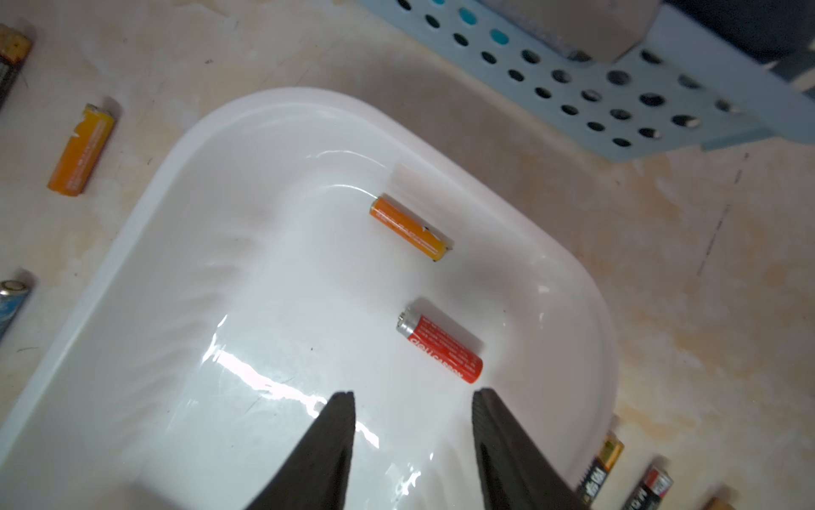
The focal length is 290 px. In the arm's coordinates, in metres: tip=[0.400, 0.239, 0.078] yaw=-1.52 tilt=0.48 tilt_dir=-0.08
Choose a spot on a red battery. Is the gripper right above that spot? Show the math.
Red battery: at (425, 335)
Going straight down, the gripper lands at: (404, 351)
Error right in the picture ≈ 0.011 m
Error up in the picture ≈ 0.011 m
Picture right, in the arm's axes = (cos(yaw), sin(yaw)) = (cos(-1.52), sin(-1.52)) = (0.051, -0.999)
Picture up, in the arm's axes = (-sin(yaw), cos(yaw)) = (0.999, 0.051)
Move = error right * picture right + error up * picture up = 0.011 * (0.051, -0.999) + 0.011 * (0.999, 0.051) = (0.012, -0.010) m
New position = tip + move = (0.400, 0.239) + (0.012, -0.010) = (0.412, 0.229) m
Distance to move = sqrt(0.012^2 + (-0.010)^2) = 0.016 m
Lined up (within 0.02 m)? 0.016 < 0.02, so yes
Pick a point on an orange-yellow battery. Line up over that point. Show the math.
Orange-yellow battery: at (386, 213)
Going straight down, the gripper lands at: (404, 351)
Error right in the picture ≈ -0.009 m
Error up in the picture ≈ 0.070 m
Picture right, in the arm's axes = (cos(yaw), sin(yaw)) = (cos(-1.52), sin(-1.52)) = (0.051, -0.999)
Picture up, in the arm's axes = (-sin(yaw), cos(yaw)) = (0.999, 0.051)
Move = error right * picture right + error up * picture up = -0.009 * (0.051, -0.999) + 0.070 * (0.999, 0.051) = (0.069, 0.013) m
New position = tip + move = (0.400, 0.239) + (0.069, 0.013) = (0.469, 0.252) m
Distance to move = sqrt(0.069^2 + 0.013^2) = 0.070 m
Lined up before the move (within 0.02 m)? 0.070 >= 0.02, so no
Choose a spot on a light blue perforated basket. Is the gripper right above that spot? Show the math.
Light blue perforated basket: at (686, 91)
Going straight down, the gripper lands at: (404, 351)
Error right in the picture ≈ 0.091 m
Error up in the picture ≈ 0.100 m
Picture right, in the arm's axes = (cos(yaw), sin(yaw)) = (cos(-1.52), sin(-1.52)) = (0.051, -0.999)
Picture up, in the arm's axes = (-sin(yaw), cos(yaw)) = (0.999, 0.051)
Move = error right * picture right + error up * picture up = 0.091 * (0.051, -0.999) + 0.100 * (0.999, 0.051) = (0.105, -0.086) m
New position = tip + move = (0.400, 0.239) + (0.105, -0.086) = (0.505, 0.153) m
Distance to move = sqrt(0.105^2 + (-0.086)^2) = 0.136 m
Lined up (within 0.02 m)? 0.136 >= 0.02, so no
